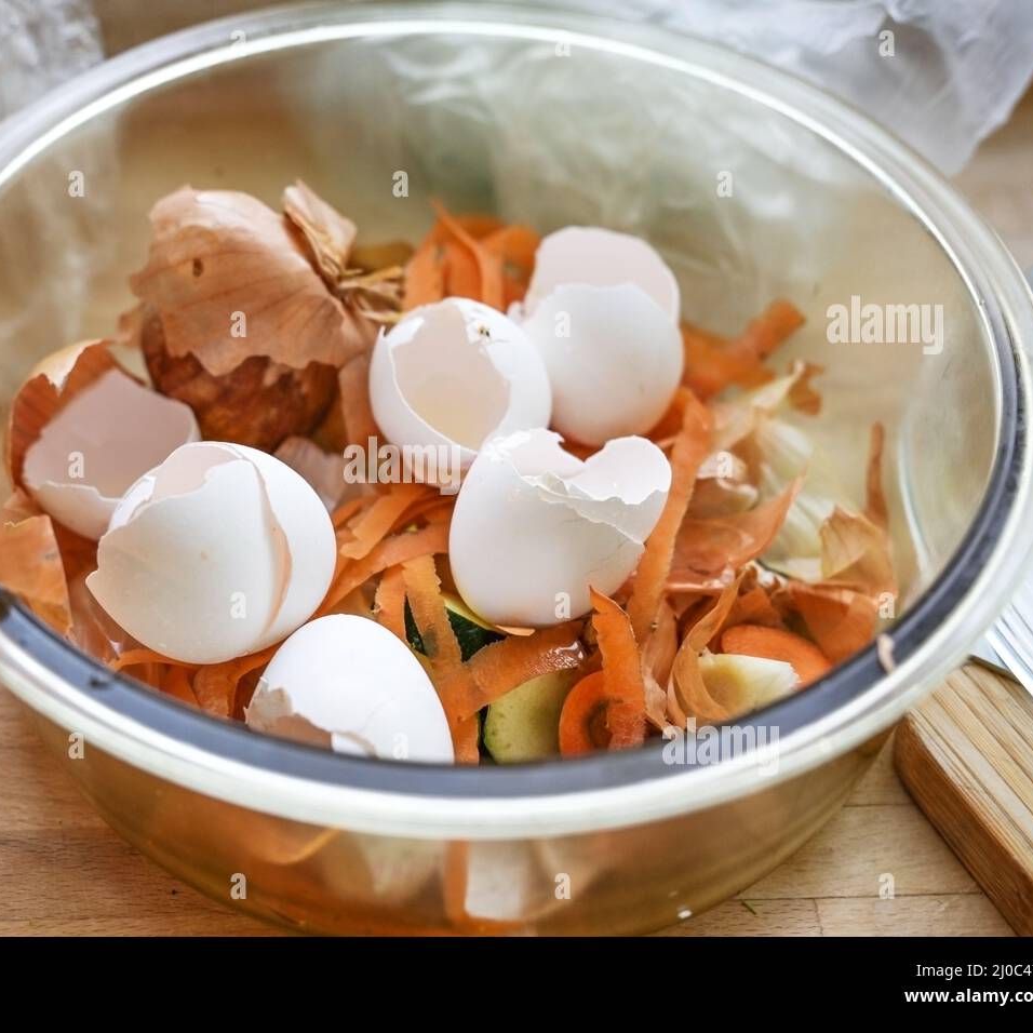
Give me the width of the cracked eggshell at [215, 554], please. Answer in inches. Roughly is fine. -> 2 in.
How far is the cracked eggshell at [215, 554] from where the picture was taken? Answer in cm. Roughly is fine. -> 36 cm.
